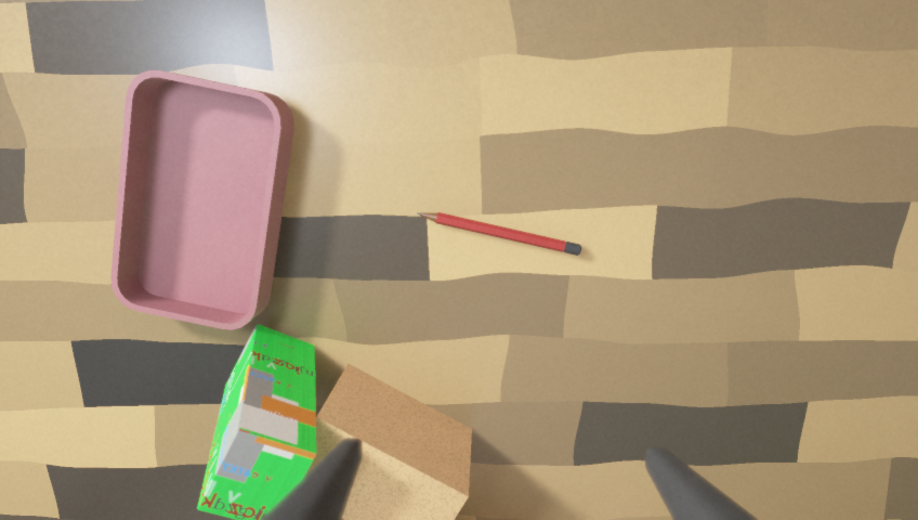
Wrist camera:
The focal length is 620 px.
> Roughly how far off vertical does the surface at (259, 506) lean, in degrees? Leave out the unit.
72
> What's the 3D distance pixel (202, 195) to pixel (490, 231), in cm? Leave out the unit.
18
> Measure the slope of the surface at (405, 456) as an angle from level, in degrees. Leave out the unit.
89
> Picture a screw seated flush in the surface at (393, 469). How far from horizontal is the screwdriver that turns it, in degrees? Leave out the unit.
90
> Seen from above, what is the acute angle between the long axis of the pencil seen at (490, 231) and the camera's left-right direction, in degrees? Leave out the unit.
13
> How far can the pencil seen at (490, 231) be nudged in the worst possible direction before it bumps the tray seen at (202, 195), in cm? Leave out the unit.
8
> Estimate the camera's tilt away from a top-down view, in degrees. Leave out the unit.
12
